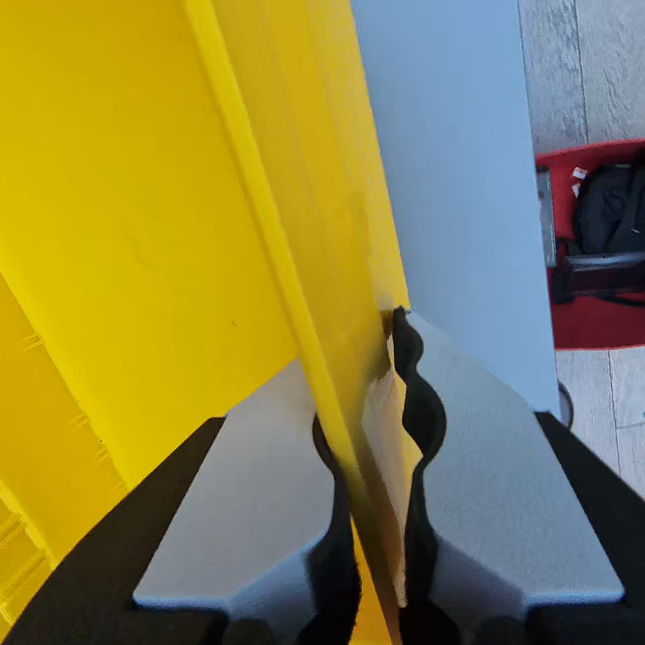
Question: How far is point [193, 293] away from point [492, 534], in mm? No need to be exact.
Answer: 156 mm.

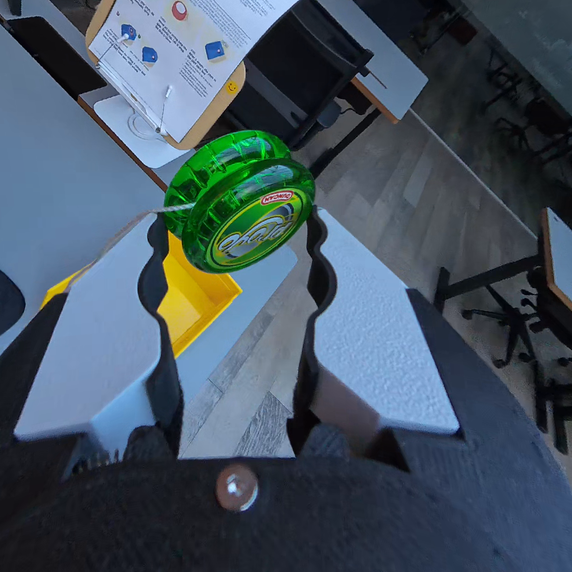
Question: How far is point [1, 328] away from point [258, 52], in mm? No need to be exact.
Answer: 1378 mm.

